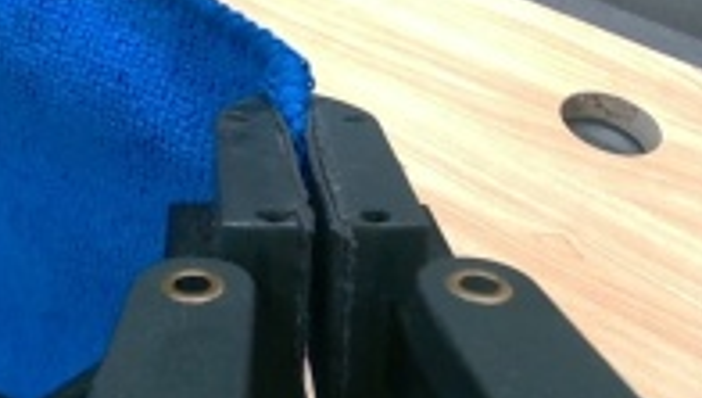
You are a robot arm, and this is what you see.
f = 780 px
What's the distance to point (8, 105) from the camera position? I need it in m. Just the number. 0.124
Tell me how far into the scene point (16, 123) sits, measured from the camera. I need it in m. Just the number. 0.124
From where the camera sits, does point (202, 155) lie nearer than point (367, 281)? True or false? False.
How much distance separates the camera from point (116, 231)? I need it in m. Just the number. 0.121
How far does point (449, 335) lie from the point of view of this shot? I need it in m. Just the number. 0.065
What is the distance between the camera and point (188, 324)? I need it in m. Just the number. 0.063
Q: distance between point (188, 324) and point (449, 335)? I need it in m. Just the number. 0.021
